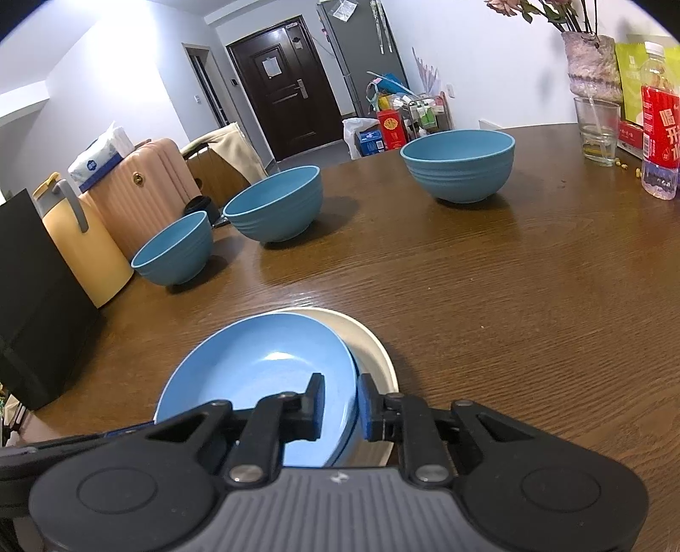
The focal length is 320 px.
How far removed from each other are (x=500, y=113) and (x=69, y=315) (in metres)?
1.626

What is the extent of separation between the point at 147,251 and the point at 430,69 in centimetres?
218.3

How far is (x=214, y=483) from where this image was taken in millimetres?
52

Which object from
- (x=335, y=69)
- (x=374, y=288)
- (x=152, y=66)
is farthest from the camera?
(x=335, y=69)

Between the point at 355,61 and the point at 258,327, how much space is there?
3.179 metres

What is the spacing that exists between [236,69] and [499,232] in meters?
5.153

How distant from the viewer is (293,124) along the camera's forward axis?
426.9cm

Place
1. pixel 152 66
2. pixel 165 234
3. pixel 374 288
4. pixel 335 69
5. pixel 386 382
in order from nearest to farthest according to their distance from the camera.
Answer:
1. pixel 386 382
2. pixel 374 288
3. pixel 165 234
4. pixel 152 66
5. pixel 335 69

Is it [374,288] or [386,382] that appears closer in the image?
[386,382]

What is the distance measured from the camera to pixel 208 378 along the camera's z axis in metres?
0.215

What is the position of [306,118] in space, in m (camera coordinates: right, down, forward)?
(-0.546, -2.887, 4.222)

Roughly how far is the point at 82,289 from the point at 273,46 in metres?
4.819

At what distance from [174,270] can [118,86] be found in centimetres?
305.3

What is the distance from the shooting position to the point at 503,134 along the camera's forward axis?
340 mm

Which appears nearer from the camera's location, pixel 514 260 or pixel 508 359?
pixel 508 359

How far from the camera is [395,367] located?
0.233m

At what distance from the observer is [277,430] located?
0.076 meters

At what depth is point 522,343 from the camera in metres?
0.207

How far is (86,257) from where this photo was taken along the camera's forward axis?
1.674ft

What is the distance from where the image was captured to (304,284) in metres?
0.353

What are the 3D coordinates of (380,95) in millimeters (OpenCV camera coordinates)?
(337, -1844, 2299)

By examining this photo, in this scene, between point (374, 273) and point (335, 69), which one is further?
point (335, 69)

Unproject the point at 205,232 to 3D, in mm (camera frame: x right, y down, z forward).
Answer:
(-211, -115, 449)
